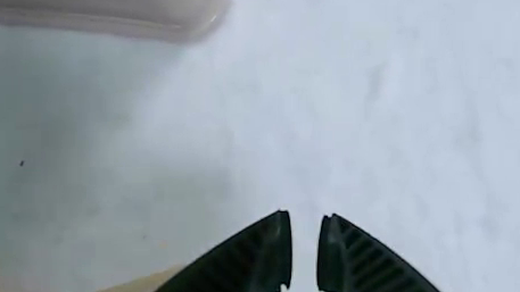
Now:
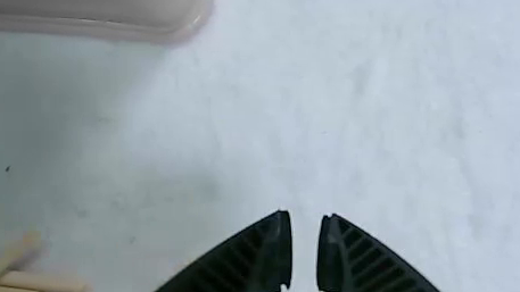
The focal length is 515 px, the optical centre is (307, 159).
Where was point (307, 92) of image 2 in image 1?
[320, 92]
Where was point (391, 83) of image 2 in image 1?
[404, 85]
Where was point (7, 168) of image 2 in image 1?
[21, 162]
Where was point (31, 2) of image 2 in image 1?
out of view
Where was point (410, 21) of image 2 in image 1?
[424, 23]
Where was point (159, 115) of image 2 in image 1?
[172, 112]
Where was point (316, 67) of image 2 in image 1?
[330, 67]
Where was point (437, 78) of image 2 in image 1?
[450, 81]
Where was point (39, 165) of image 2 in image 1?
[51, 159]
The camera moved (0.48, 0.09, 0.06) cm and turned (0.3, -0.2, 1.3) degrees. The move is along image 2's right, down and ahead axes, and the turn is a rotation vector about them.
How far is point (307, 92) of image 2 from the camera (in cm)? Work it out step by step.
Same point in image 1: (320, 92)
Lens distortion: small
With the camera's turn undone = (320, 92) rotated by (-0.3, 0.2, -1.3) degrees = (320, 94)
Disparity in x = 320 - 307 = 13 px
Pixels from centre = 320 - 307 = 13 px
Depth = (focal length * move right - pixels from centre * move ahead) / disparity = (515 * 0.48 - 13 * 0.06) / 13 = (247.2 - 0.78) / 13 = 246.42 / 13 = 19.0 cm
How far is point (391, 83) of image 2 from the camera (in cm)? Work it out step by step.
Same point in image 1: (404, 85)
Lens distortion: small
With the camera's turn undone = (404, 85) rotated by (-0.3, 0.2, -1.3) degrees = (404, 86)
Disparity in x = 404 - 391 = 13 px
Pixels from centre = 404 - 307 = 97 px
Depth = (focal length * move right - pixels from centre * move ahead) / disparity = (515 * 0.48 - 97 * 0.06) / 13 = (247.2 - 5.82) / 13 = 241.38 / 13 = 18.6 cm
